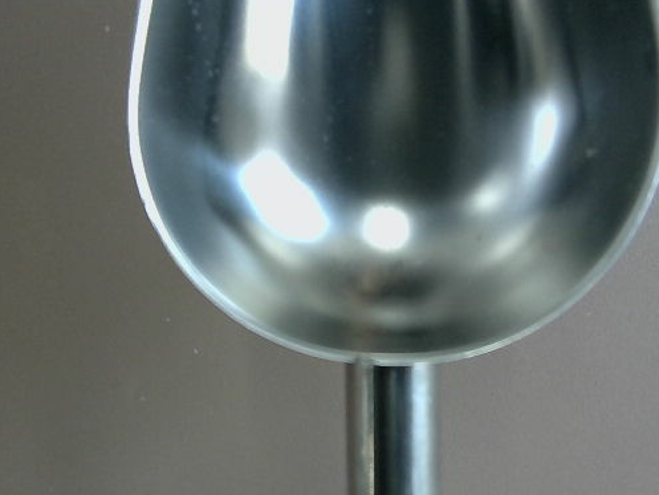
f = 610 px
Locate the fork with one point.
I can't tell, because I don't see any fork.
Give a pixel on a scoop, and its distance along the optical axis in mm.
398,143, 143 millimeters
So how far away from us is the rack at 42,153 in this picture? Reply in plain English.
I don't see a rack.
